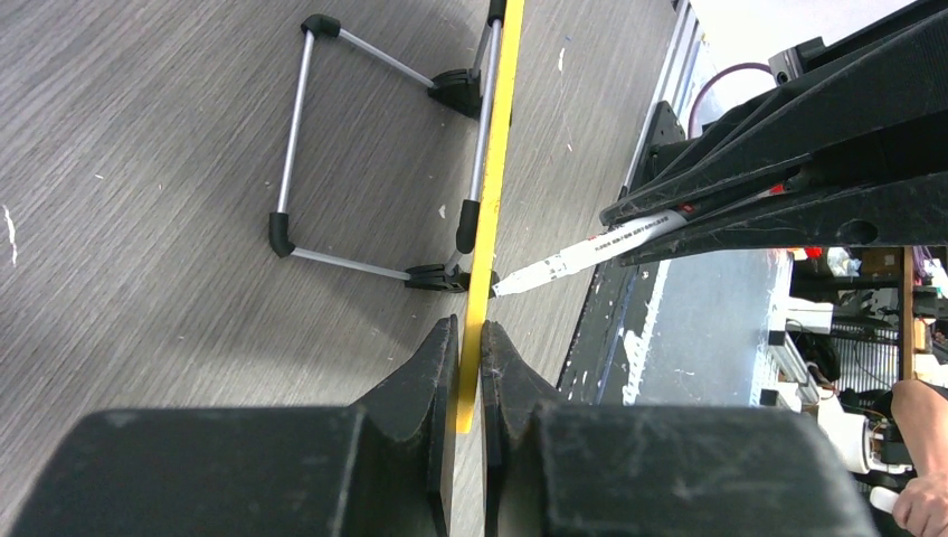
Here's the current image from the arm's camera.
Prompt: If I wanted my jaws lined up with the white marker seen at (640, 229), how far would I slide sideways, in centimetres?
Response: right by 6.5 centimetres

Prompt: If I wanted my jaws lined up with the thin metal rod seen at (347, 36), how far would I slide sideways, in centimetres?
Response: left by 8.1 centimetres

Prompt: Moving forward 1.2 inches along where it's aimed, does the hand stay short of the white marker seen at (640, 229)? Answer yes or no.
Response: yes

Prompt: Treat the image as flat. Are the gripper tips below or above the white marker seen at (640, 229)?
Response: below

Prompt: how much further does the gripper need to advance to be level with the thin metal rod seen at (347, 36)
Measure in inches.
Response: 9.5 inches

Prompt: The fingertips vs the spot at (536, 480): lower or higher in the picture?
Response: higher

